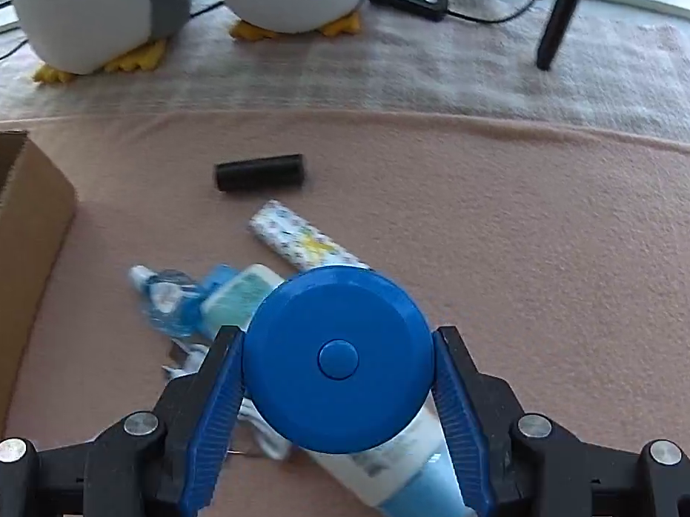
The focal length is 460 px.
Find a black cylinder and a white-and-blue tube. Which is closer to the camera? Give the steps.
Black cylinder: pixel (261, 173), depth ≈ 25.6 cm
White-and-blue tube: pixel (394, 483), depth ≈ 15.4 cm
Compare the depths: 15.4 < 25.6
Answer: white-and-blue tube
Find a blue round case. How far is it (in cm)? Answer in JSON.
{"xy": [340, 357], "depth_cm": 10.8}
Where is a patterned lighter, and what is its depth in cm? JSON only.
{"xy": [305, 246], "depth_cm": 23.1}
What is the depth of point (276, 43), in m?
0.34
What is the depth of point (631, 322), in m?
0.20
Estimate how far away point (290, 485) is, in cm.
18.0
